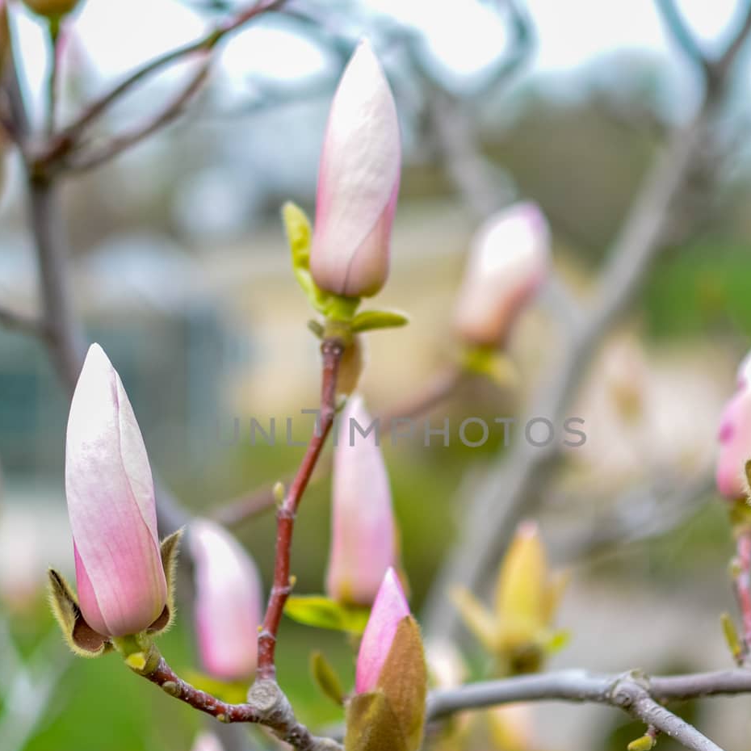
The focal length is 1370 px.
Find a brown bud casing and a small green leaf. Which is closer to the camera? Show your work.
Brown bud casing: pixel (388, 716), depth ≈ 31.2 cm
Small green leaf: pixel (326, 613), depth ≈ 38.6 cm
Comparison: 31.2 < 38.6
Closer: brown bud casing
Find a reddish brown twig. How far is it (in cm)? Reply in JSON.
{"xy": [293, 505], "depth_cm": 33.2}
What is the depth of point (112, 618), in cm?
29.6
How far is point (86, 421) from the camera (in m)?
0.292
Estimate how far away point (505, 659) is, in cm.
46.8
